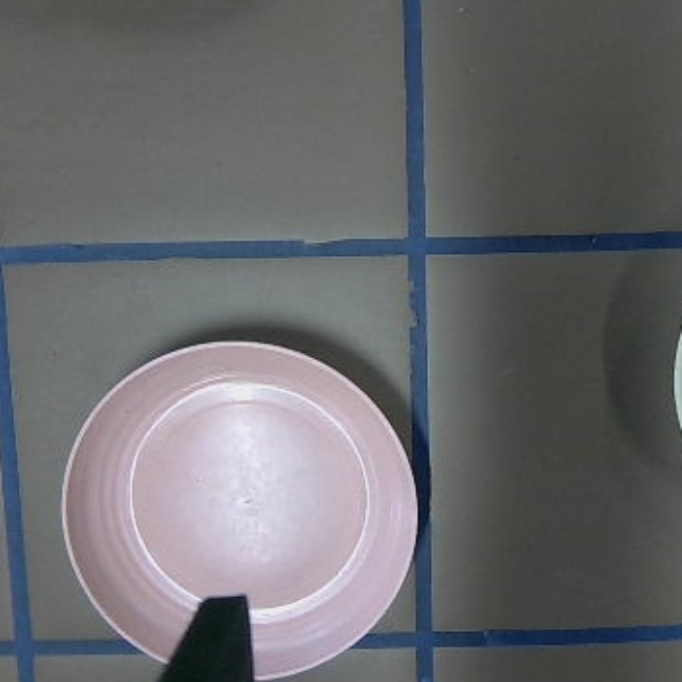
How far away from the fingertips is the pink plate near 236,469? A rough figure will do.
40 centimetres
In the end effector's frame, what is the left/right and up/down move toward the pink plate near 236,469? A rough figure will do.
left: 14 centimetres, then down: 9 centimetres
